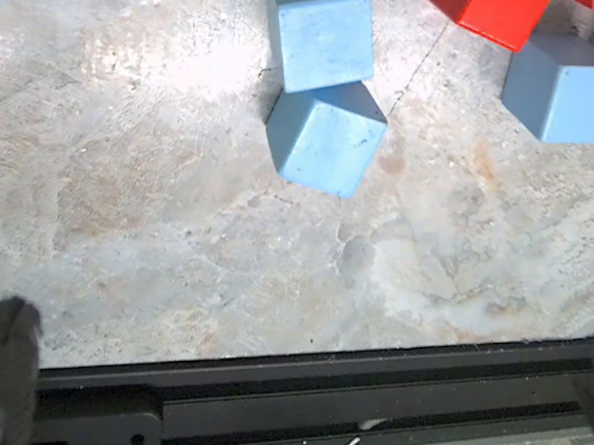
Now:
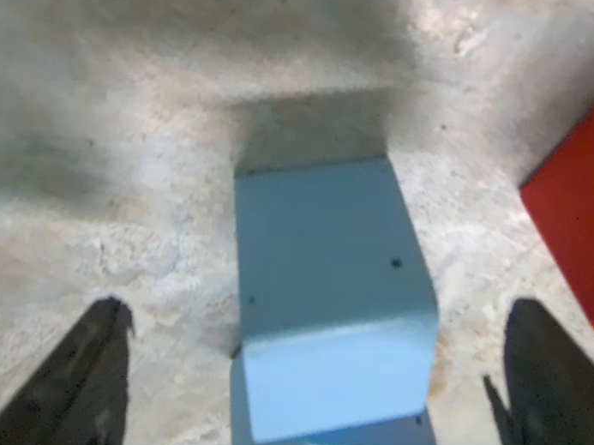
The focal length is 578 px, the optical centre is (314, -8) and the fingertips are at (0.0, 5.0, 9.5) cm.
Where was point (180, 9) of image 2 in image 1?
out of view
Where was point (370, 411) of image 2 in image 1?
[345, 72]
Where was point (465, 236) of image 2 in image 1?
[396, 26]
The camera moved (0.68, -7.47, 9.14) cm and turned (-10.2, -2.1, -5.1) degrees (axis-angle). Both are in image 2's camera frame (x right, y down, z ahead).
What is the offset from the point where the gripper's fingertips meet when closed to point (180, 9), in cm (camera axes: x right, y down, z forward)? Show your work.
Match in image 1: out of view, so can't triangulate
Depth by eye ≈ 9.0 cm
Right of the camera = (x − centre x) × depth / focal length = (180 − 314) × 9.0 / 578 = -2.1 cm
Down from the camera = (y − centre y) × depth / focal length = (9 − (-8)) × 9.0 / 578 = 0.3 cm
Offset = (right, down, depth) − fingertips = (-2.1, 0.3, 9.0) − (0.0, 5.0, 9.5) = (-2.1, -4.7, -0.5) cm
If I closed now, would that point be between the fingertips? no
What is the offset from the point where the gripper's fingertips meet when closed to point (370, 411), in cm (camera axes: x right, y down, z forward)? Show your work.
Match in image 1: (345, 72)
Lens distortion: small
With the camera's turn undone = (345, 72) rotated by (10.2, 2.1, 5.1) degrees = (363, -28)
Parallax in y = -28 − 411 = -439 px
Pixels from centre = -28 − (-8) = -20 px
Depth = (focal length × move down − pixels from centre × move ahead) / parallax = (578 × (-7.47) − (-20) × 9.14) / (-439) = (-4317.66 − (-182.8)) / (-439) = -4134.86 / (-439) = 9.4 cm
Right of the camera ≈ 0.9 cm
Down from the camera ≈ 6.4 cm
Offset = (right, down, depth) − fingertips = (0.9, 6.4, 9.4) − (0.0, 5.0, 9.5) = (0.9, 1.4, -0.1) cm
If I closed now, would that point be between the fingertips? maybe
